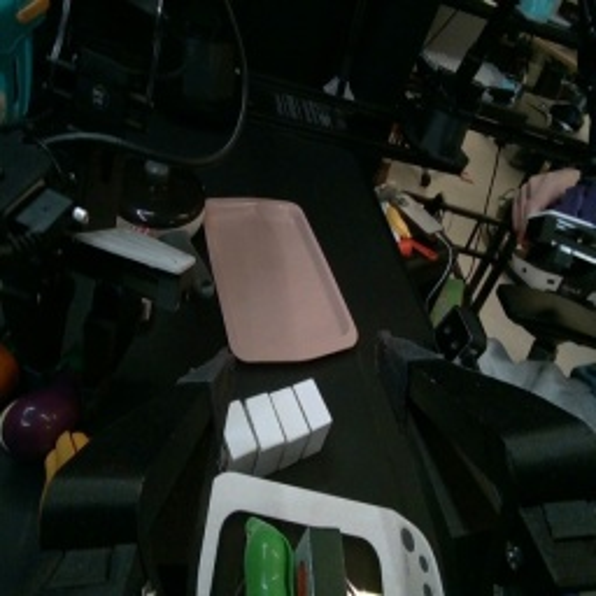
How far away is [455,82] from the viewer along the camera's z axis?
0.852 m

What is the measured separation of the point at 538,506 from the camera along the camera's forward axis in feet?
0.234

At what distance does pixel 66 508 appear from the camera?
0.069m

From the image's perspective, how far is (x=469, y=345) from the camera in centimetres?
38.7

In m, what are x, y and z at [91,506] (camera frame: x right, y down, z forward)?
(-0.039, 0.029, 0.069)

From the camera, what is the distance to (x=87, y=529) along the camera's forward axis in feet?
0.224

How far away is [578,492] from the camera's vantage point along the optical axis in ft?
0.235

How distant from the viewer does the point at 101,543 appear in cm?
6.8

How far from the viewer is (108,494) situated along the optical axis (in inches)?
2.73

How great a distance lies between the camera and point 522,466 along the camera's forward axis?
0.234 ft
